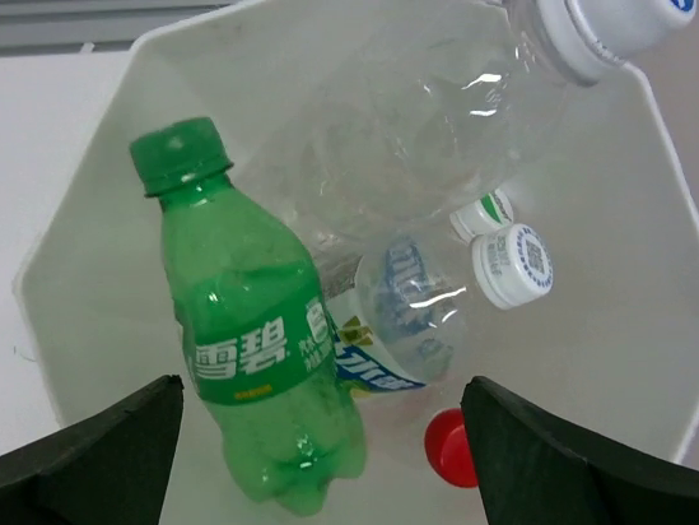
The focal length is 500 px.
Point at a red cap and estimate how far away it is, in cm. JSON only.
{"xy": [450, 446], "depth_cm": 20.9}
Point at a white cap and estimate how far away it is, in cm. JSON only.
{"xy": [513, 265], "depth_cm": 18.2}
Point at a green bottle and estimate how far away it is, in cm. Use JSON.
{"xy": [252, 357], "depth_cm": 17.6}
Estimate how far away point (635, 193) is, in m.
0.172
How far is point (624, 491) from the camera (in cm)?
7.0
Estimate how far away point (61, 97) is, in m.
0.444
